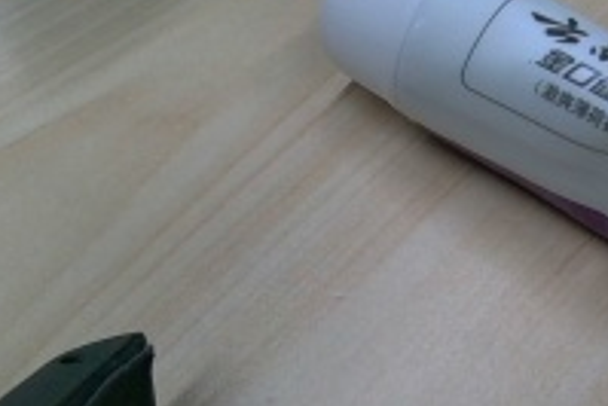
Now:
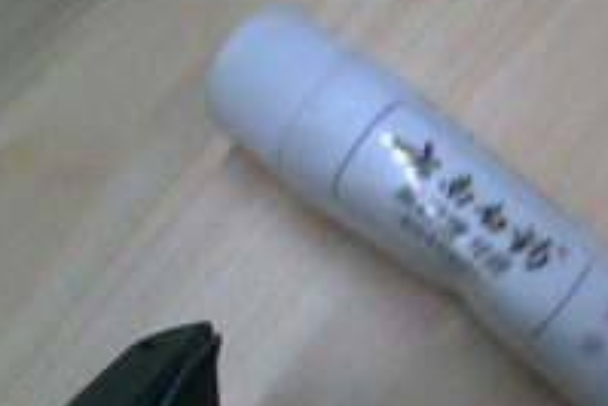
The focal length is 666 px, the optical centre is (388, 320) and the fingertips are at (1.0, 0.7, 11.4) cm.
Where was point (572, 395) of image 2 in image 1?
out of view
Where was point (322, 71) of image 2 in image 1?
out of view
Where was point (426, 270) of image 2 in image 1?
[566, 184]
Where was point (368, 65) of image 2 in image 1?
out of view
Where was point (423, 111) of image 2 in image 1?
[562, 3]
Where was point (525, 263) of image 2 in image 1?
out of view
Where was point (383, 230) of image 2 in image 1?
[522, 116]
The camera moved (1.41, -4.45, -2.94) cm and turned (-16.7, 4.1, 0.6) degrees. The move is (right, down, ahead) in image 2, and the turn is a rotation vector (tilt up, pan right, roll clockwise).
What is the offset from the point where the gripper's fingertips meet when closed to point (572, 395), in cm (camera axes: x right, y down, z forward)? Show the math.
In image 1: out of view, so can't triangulate
Estimated depth ≈ 12.2 cm
Right of the camera = (x − centre x) × depth / focal length = (572 − 388) × 12.2 / 666 = 3.4 cm
Down from the camera = (y − centre y) × depth / focal length = (395 − 320) × 12.2 / 666 = 1.4 cm
From the fingertips = (right, down, depth) − fingertips = (3.4, 1.4, 12.2) − (1.0, 0.7, 11.4) = (2.4, 0.7, 0.8) cm
Between the fingers? maybe
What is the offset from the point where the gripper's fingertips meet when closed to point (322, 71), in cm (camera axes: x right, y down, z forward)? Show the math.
In image 1: out of view, so can't triangulate
Estimated depth ≈ 11.9 cm
Right of the camera = (x − centre x) × depth / focal length = (322 − 388) × 11.9 / 666 = -1.2 cm
Down from the camera = (y − centre y) × depth / focal length = (71 − 320) × 11.9 / 666 = -4.4 cm
From the fingertips = (right, down, depth) − fingertips = (-1.2, -4.4, 11.9) − (1.0, 0.7, 11.4) = (-2.2, -5.1, 0.5) cm
Between the fingers? no
